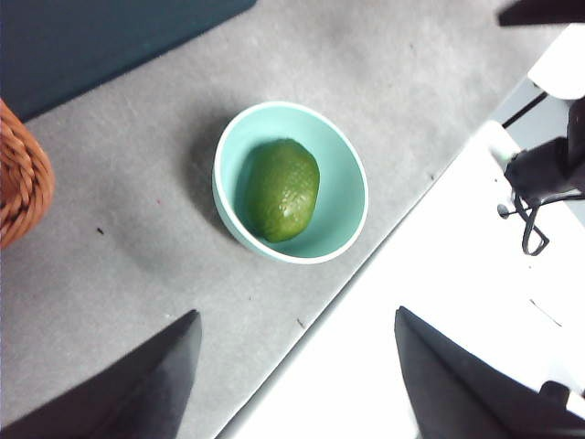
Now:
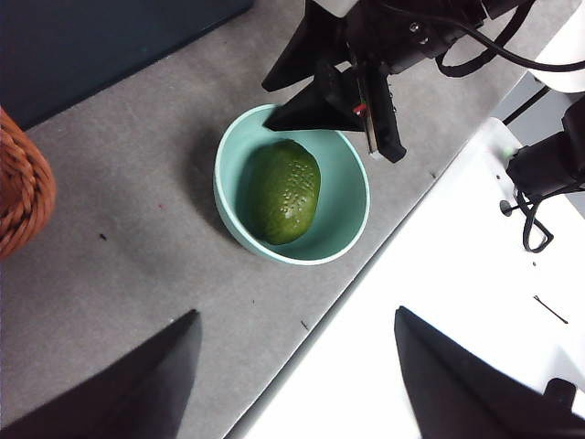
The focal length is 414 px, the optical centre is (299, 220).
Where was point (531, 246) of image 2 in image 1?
[529, 250]
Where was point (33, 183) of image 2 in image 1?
[31, 175]
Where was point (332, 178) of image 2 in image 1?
[331, 177]
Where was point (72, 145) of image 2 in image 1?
[71, 139]
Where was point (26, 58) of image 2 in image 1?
[27, 51]
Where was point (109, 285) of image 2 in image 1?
[105, 280]
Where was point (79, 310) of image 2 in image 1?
[75, 304]
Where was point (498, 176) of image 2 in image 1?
[496, 180]
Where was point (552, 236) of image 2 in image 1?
[548, 240]
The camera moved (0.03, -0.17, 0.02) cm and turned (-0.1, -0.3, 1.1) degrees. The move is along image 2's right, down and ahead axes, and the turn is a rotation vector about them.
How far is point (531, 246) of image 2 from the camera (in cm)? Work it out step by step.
In image 1: (529, 250)
Lens distortion: small
Corrected for the turn = (529, 250) rotated by (0.1, 0.3, -1.1) degrees = (532, 245)
Parallax in x = 532 - 531 = 1 px, too small to triangulate
Estimated depth ≈ 47.7 cm
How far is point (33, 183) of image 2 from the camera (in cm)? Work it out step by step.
In image 1: (31, 175)
Lens distortion: small
Corrected for the turn = (31, 175) rotated by (0.1, 0.3, -1.1) degrees = (33, 180)
Parallax in y = 180 - 183 = -3 px, too small to triangulate
Estimated depth ≈ 21.1 cm
